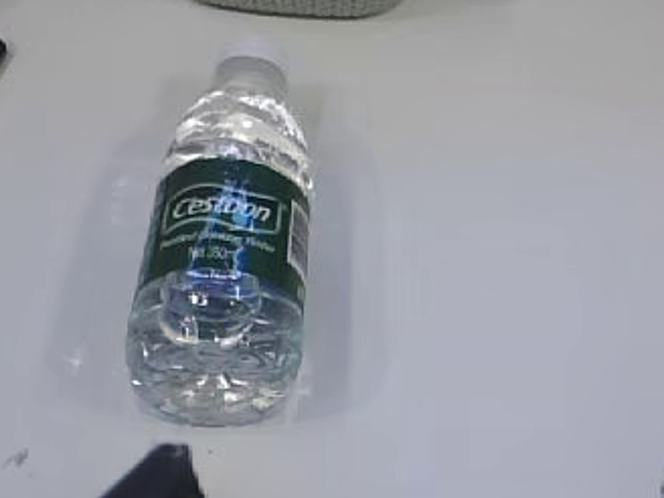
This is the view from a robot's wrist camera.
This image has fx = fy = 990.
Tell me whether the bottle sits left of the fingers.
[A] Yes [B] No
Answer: [A] Yes
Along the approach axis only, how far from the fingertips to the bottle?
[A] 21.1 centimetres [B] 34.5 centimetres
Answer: [A] 21.1 centimetres
